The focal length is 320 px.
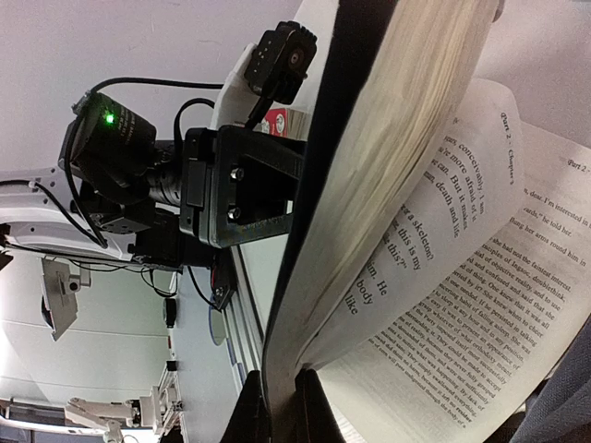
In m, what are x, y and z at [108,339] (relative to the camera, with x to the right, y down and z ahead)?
(-1.109, 0.720, 1.654)

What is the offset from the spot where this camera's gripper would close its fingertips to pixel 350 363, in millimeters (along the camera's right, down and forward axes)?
(45, 58, 132)

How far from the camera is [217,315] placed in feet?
1.66

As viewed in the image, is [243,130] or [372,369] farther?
[372,369]

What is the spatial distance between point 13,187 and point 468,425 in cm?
44.1

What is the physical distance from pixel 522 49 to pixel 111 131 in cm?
26.8

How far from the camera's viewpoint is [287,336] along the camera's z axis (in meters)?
0.08

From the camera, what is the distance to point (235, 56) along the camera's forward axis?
47.7 centimetres

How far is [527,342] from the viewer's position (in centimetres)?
12.8

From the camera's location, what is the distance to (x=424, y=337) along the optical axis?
0.601 feet

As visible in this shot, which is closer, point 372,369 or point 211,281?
point 372,369

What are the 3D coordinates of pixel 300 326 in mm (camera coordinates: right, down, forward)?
(3, 27, 81)

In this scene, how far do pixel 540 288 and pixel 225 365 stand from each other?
0.44 meters

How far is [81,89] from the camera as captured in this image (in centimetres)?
42.7

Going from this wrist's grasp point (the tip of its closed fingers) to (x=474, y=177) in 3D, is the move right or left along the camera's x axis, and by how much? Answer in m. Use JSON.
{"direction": "right", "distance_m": 0.079}

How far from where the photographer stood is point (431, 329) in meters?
0.18

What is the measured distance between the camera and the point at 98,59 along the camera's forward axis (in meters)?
0.40

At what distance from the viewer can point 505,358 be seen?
0.14 meters

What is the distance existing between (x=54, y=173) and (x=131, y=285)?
134.1 cm

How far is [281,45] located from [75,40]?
1.384ft

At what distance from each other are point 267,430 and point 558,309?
148 millimetres

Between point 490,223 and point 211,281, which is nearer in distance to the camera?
point 490,223

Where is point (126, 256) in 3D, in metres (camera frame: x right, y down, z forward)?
(-0.229, 0.048, 0.411)

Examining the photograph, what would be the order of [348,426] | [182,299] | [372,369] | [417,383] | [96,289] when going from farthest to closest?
[96,289] > [182,299] > [372,369] > [417,383] > [348,426]

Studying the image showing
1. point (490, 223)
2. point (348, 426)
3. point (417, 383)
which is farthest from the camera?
point (417, 383)

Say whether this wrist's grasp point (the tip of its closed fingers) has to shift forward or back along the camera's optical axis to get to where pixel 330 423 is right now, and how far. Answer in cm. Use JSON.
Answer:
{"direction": "back", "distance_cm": 2.7}

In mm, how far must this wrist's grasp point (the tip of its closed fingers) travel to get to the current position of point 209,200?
111
